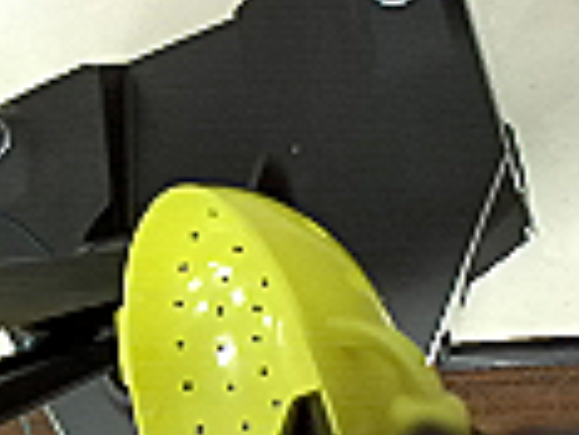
Check the photo: how much farther is point (66, 91) than point (259, 12)? -> approx. 10 centimeters
what depth is point (185, 378) at -> approx. 21 centimeters
Estimate how far from the lens point (561, 378) is. -> approx. 63 centimeters
At what distance from the camera does point (71, 111) appear? -> approx. 57 centimeters
Does the gap between the lens and point (561, 254) exceed 30 centimeters? -> yes
What's the camera depth reading for point (497, 71)? -> approx. 65 centimeters
